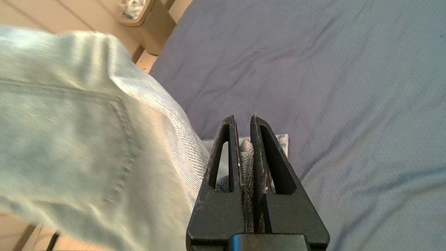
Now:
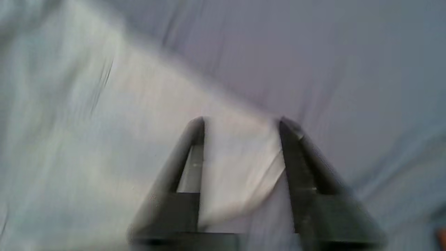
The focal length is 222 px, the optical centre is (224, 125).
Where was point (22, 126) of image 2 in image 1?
[212, 68]
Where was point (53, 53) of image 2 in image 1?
[242, 28]
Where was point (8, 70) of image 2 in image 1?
[212, 33]
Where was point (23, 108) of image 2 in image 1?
[215, 57]
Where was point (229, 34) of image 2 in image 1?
[373, 39]
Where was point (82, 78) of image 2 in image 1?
[258, 47]
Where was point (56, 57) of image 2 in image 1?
[244, 31]
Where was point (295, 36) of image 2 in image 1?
[430, 50]
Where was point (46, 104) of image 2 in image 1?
[230, 58]
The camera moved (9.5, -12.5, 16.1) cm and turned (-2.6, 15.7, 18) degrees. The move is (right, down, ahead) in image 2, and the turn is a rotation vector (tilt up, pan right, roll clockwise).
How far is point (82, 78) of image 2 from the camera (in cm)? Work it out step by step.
In image 1: (258, 47)
Lens distortion: small
Corrected for the turn = (258, 47) rotated by (2.6, -15.7, -18) degrees = (170, 37)
Parallax in x = 170 - 82 = 88 px
Pixels from centre = 170 - 224 = -54 px
Depth = (focal length * move right - pixels from centre * move ahead) / parallax = (222 * 9.5 - (-54) * 16.1) / 88 = (2109 - (-869.4)) / 88 = 2978.4 / 88 = 33.8 cm
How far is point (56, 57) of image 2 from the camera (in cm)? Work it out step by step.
In image 1: (244, 31)
Lens distortion: small
Corrected for the turn = (244, 31) rotated by (2.6, -15.7, -18) degrees = (150, 24)
Parallax in x = 150 - 56 = 94 px
Pixels from centre = 150 - 224 = -74 px
Depth = (focal length * move right - pixels from centre * move ahead) / parallax = (222 * 9.5 - (-74) * 16.1) / 94 = (2109 - (-1191.4)) / 94 = 3300.4 / 94 = 35.1 cm
